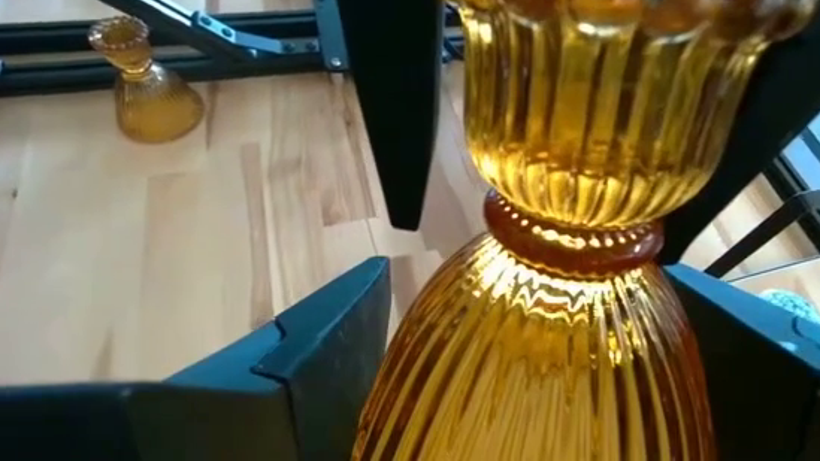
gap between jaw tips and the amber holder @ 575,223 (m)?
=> The fingertips are 0.044 m from the amber holder @ 575,223.
